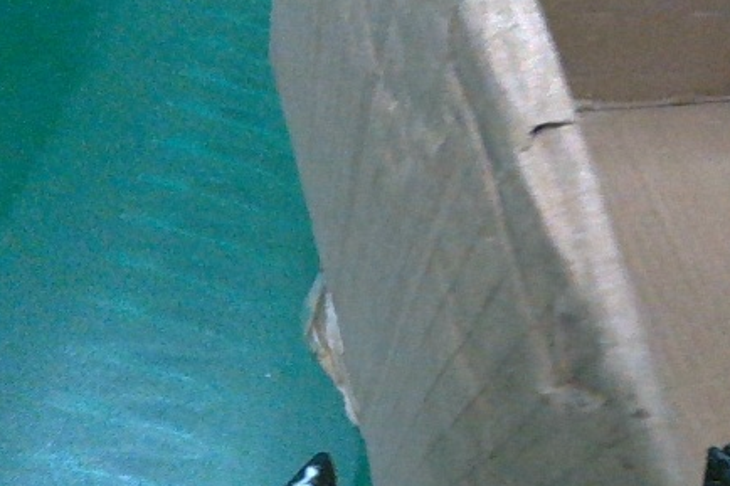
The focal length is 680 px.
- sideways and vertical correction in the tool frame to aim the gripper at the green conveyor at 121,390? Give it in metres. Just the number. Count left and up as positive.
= (+0.128, -0.071)
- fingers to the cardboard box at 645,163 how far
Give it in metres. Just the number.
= 0.258
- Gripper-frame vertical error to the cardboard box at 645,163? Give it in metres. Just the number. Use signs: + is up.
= -0.029
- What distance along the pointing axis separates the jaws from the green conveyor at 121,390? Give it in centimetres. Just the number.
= 11.8
